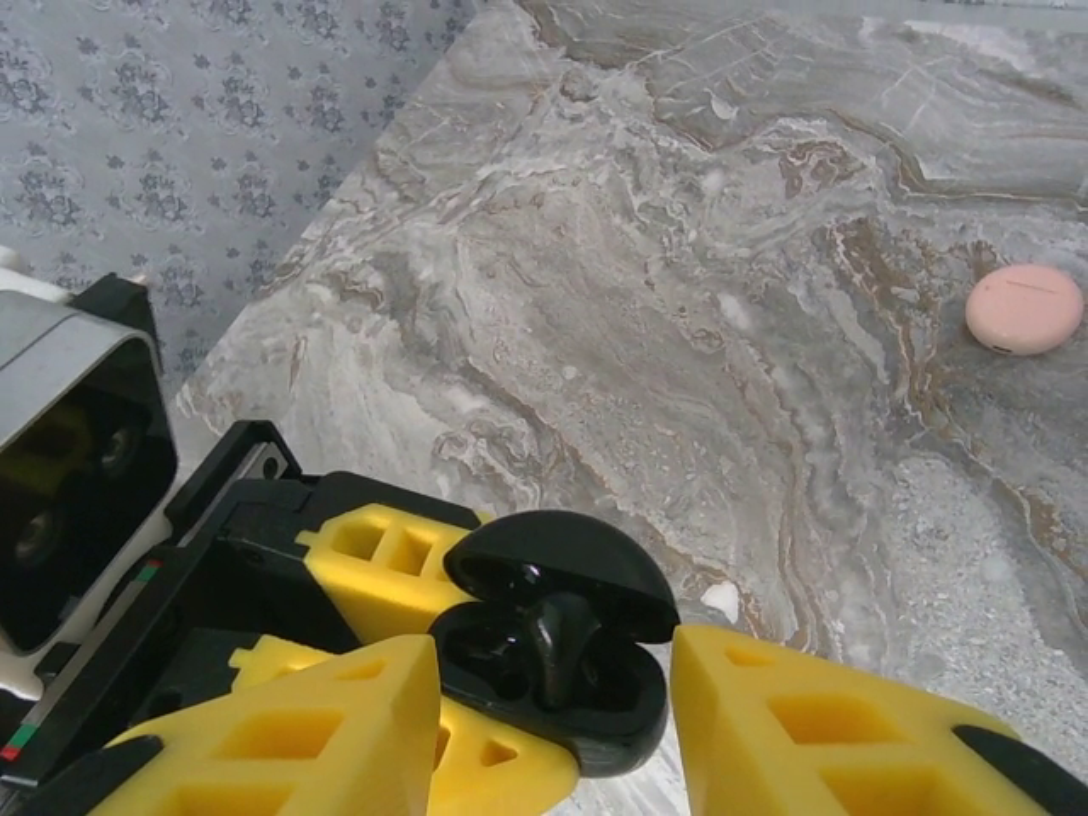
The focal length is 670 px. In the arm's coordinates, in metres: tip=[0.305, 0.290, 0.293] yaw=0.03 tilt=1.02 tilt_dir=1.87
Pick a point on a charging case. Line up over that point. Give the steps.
Charging case: at (570, 680)
Spot straight below the gripper: (630, 689)
Gap right in the image ≈ -0.009 m
Gap up in the image ≈ 0.001 m
Image right, in the arm's axes = (cos(yaw), sin(yaw)) = (cos(0.03), sin(0.03)) = (1.000, 0.030)
Image up, in the arm's axes = (-sin(yaw), cos(yaw)) = (-0.030, 1.000)
Move = gap right × image right + gap up × image up = -0.009 × (1.000, 0.030) + 0.001 × (-0.030, 1.000) = (-0.009, 0.001) m
Target = tip + move = (0.305, 0.290) + (-0.009, 0.001) = (0.296, 0.291) m
Distance to move = √((-0.009)² + 0.001²) = 0.009 m
Lined up to begin with (within 0.02 m)? 0.009 < 0.02, so yes
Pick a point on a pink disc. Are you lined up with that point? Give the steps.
Pink disc: at (1024, 308)
Spot straight below the gripper: (630, 689)
Gap right in the image ≈ 0.156 m
Gap up in the image ≈ 0.190 m
Image right, in the arm's axes = (cos(yaw), sin(yaw)) = (cos(0.03), sin(0.03)) = (1.000, 0.030)
Image up, in the arm's axes = (-sin(yaw), cos(yaw)) = (-0.030, 1.000)
Move = gap right × image right + gap up × image up = 0.156 × (1.000, 0.030) + 0.190 × (-0.030, 1.000) = (0.150, 0.195) m
Target = tip + move = (0.305, 0.290) + (0.150, 0.195) = (0.455, 0.485) m
Distance to move = √(0.150² + 0.195²) = 0.246 m
Lined up (within 0.02 m)? 0.246 ≥ 0.02, so no
